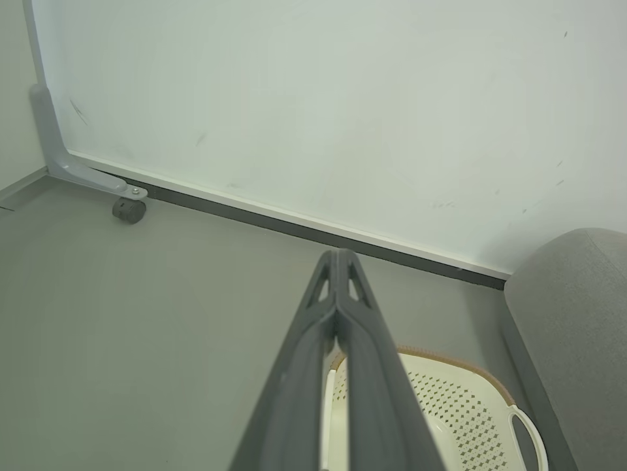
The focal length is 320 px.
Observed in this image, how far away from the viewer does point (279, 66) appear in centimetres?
60.8

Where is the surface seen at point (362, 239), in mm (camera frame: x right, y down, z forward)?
(129, 10, 804)

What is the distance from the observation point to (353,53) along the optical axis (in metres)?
0.58

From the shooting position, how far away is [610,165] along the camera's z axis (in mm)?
627

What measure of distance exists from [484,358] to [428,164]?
459mm

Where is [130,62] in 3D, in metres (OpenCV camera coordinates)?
(-0.353, -0.336, 0.633)

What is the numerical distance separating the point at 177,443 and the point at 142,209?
1.649 feet

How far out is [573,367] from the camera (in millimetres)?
481

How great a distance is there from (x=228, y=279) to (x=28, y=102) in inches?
19.64

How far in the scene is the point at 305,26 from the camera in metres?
0.56

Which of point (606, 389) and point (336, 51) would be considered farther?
point (336, 51)

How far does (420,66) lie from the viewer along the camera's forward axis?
1.890ft

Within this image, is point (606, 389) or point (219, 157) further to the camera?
point (219, 157)

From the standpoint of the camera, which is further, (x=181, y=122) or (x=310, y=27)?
(x=181, y=122)

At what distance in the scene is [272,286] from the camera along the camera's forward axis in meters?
0.70

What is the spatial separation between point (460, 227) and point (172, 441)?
72.7cm

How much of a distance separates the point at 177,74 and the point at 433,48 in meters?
0.49

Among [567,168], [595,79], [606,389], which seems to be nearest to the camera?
[606,389]

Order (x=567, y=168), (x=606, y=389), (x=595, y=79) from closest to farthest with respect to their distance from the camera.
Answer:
(x=606, y=389) → (x=595, y=79) → (x=567, y=168)

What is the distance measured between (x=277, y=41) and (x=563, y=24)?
498 mm

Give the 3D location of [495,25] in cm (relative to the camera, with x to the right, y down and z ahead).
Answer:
(31.3, -36.3, 52.2)

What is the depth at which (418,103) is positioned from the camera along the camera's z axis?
0.61m

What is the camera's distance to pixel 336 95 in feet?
2.05
